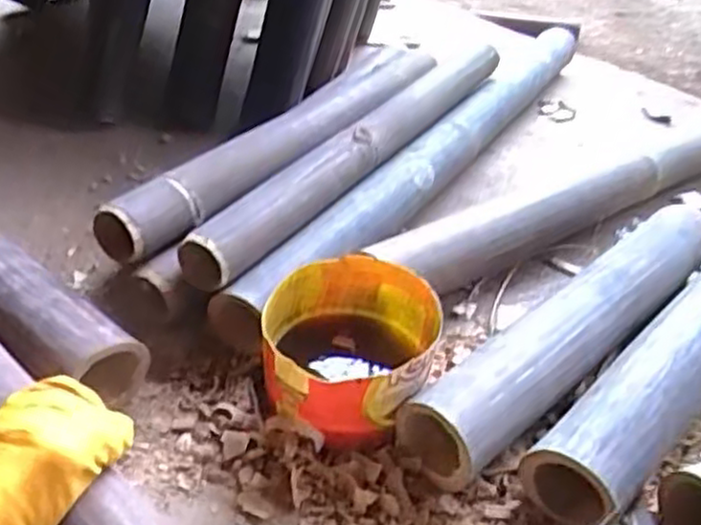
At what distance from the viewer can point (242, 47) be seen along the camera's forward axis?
1.249 meters

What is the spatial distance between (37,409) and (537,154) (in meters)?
0.785

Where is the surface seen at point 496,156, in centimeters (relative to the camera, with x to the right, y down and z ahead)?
(19.3, -14.1, 100.3)

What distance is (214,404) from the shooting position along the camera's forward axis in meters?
0.652

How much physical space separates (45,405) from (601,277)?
494mm

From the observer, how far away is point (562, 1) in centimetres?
177.6

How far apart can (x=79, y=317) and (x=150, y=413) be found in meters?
0.103

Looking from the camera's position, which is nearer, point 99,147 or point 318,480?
point 318,480

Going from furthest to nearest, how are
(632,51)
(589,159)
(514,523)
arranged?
(632,51), (589,159), (514,523)

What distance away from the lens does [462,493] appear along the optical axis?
1.948 feet

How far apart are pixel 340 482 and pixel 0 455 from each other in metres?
0.254

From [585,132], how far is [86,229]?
27.86 inches

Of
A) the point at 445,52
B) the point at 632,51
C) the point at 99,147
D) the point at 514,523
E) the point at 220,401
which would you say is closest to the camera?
the point at 514,523

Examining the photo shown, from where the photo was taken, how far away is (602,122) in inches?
44.04

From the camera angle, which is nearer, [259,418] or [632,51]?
[259,418]

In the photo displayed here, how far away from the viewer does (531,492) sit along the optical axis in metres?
0.597

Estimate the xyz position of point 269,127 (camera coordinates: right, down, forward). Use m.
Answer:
(-0.091, -0.152, 0.842)

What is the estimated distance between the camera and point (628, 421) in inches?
22.83

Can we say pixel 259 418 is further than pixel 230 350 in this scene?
No

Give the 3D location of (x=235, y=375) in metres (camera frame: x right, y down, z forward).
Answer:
(-0.105, 0.102, 0.676)

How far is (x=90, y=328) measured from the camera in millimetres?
623

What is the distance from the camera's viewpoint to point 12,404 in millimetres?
498

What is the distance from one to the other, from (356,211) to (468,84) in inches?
11.10
